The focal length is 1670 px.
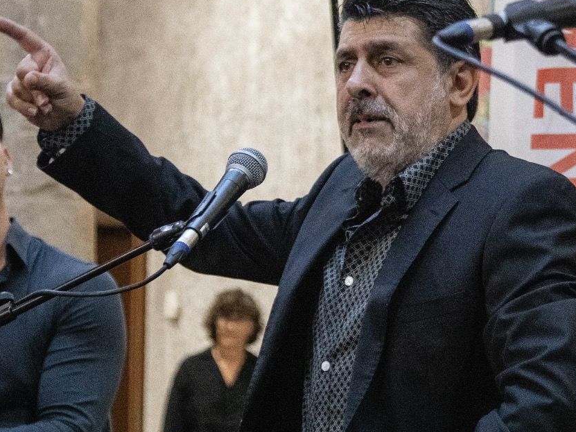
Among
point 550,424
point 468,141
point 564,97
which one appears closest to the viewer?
point 550,424

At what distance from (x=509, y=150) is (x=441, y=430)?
116cm

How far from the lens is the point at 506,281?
2.59 meters

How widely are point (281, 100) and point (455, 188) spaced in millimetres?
5804

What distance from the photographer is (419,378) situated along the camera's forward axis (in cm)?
262

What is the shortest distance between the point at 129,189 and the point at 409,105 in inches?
20.8

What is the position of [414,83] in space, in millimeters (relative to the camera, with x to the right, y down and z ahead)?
(215, -225, 2826)

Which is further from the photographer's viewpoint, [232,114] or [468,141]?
[232,114]

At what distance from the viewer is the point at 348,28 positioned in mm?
2876

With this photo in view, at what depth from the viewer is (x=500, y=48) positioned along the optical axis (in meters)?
3.69

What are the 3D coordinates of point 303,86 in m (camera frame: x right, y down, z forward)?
(0.08, -0.65, 8.41)

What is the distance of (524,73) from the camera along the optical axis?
3628mm

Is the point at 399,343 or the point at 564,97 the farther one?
the point at 564,97

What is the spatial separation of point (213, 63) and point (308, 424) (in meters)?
6.38

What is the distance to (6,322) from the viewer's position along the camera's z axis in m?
2.76

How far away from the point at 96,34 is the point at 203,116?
66.3 inches

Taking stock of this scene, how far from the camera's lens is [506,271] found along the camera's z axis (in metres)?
2.60

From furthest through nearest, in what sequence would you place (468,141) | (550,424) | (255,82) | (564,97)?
(255,82) > (564,97) > (468,141) > (550,424)

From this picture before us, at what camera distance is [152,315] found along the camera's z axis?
9.28m

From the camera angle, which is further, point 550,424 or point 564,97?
point 564,97

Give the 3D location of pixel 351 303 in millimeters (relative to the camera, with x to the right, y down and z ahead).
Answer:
(105, 143, 2743)

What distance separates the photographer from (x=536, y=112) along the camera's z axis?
142 inches

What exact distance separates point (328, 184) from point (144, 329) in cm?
640
